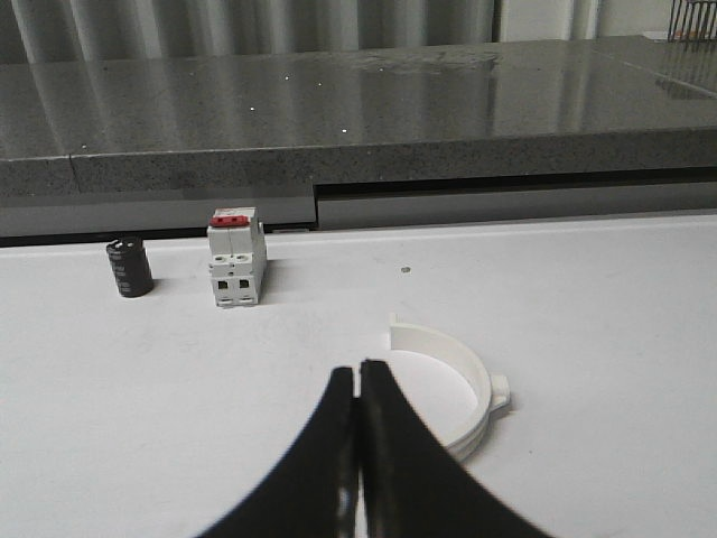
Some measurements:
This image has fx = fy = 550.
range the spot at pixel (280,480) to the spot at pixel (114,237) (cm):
57.1
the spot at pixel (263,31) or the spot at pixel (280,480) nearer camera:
spot at pixel (280,480)
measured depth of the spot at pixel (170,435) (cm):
34.4
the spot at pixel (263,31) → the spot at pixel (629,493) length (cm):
99.3
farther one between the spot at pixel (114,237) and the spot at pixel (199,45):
spot at pixel (199,45)
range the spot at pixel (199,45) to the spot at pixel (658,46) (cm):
83.2
